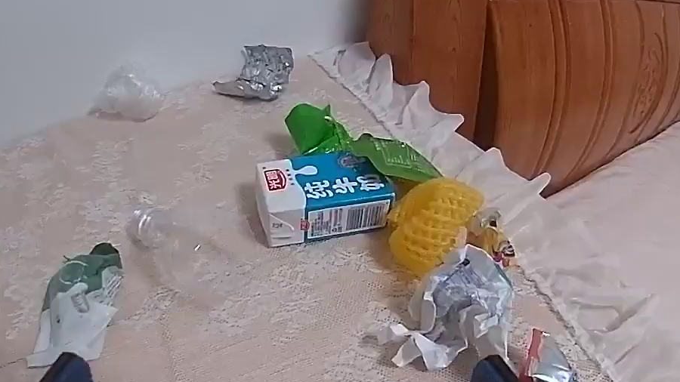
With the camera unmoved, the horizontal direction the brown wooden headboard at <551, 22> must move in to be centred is left.
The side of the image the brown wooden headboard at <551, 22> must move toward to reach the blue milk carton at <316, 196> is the left.
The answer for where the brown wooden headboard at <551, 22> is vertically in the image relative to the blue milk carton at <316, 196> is up.
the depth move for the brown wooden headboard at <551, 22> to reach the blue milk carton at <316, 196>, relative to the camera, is closer
